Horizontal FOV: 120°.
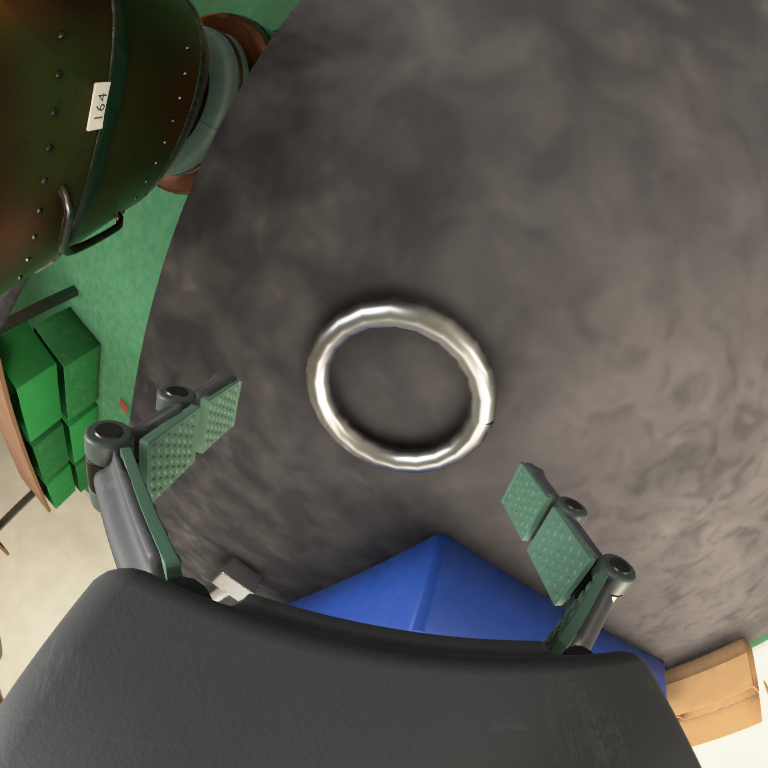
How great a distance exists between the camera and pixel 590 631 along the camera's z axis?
2.88 inches

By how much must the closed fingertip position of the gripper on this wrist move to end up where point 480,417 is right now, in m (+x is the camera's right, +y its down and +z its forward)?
(0.055, -0.011, 0.025)

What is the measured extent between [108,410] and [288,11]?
2.384 meters

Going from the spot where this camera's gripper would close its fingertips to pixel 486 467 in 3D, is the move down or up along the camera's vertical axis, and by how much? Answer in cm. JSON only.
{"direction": "down", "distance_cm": 2.6}

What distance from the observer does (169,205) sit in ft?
3.569

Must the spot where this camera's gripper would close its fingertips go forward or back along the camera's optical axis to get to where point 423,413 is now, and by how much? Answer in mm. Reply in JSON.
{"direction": "forward", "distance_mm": 54}

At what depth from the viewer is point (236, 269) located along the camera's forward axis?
21.0 centimetres

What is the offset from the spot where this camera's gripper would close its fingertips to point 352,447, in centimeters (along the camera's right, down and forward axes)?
(-1.8, 1.2, 6.4)

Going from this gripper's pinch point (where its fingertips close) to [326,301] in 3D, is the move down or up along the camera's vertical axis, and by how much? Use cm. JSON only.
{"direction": "up", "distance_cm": 7.6}

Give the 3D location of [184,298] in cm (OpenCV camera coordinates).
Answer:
(-14.5, -6.2, 23.4)

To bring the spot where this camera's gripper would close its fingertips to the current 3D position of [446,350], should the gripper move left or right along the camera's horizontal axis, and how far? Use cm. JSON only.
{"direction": "right", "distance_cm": 3.4}

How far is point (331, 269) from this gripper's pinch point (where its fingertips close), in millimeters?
99

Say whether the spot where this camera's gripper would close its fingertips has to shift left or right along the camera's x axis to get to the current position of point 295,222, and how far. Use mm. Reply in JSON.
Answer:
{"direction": "left", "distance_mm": 46}

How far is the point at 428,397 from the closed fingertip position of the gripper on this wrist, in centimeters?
5.9

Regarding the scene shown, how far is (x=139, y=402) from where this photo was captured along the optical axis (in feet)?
1.045

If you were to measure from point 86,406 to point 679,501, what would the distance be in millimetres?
2690

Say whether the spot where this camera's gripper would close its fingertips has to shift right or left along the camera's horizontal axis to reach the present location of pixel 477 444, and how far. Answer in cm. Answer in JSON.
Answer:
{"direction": "right", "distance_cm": 5.6}

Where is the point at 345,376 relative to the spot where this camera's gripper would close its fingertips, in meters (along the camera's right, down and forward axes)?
(-0.021, -0.034, 0.057)

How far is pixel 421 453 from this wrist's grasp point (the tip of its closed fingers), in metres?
0.063

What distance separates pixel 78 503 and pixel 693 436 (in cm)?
483.0
